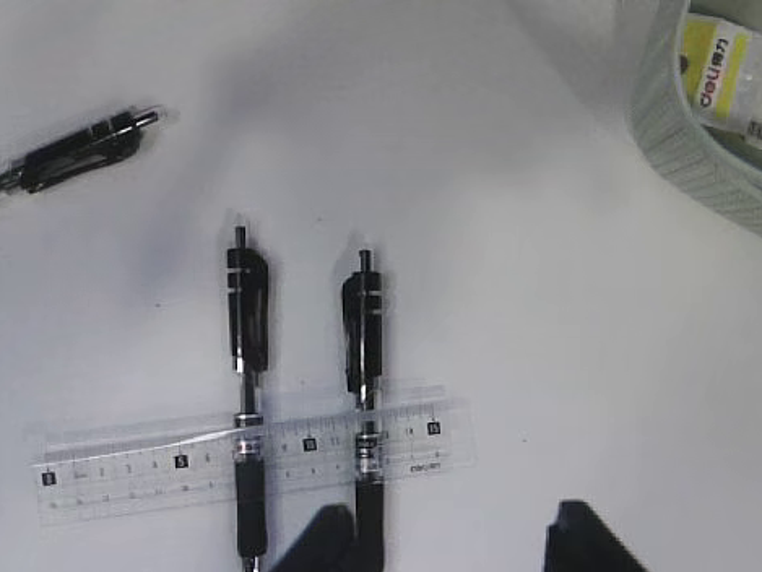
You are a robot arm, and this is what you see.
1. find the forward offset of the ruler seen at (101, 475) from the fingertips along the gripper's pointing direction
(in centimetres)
Close to 17.5 cm.
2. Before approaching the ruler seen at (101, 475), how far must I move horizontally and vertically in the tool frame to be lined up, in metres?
It's 0.135 m left and 0.101 m down in the gripper's frame.
